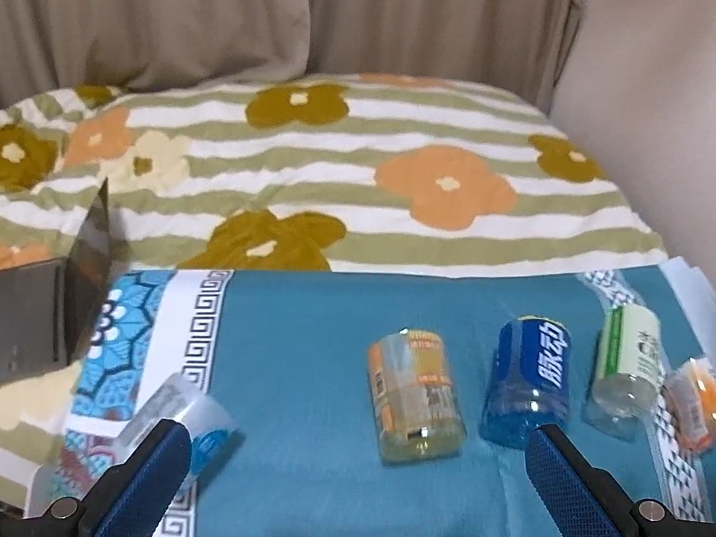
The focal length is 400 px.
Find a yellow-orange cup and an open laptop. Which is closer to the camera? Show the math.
Yellow-orange cup: at (415, 396), depth: about 24.7 cm
Open laptop: at (40, 316), depth: about 53.6 cm
Comparison: 24.7 < 53.6
Answer: yellow-orange cup
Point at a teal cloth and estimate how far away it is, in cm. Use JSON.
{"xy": [337, 534], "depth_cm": 24.2}
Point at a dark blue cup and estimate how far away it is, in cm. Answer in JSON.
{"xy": [527, 389], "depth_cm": 25.0}
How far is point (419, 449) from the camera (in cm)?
25.5
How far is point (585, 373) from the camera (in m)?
0.327
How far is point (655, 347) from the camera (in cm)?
27.7
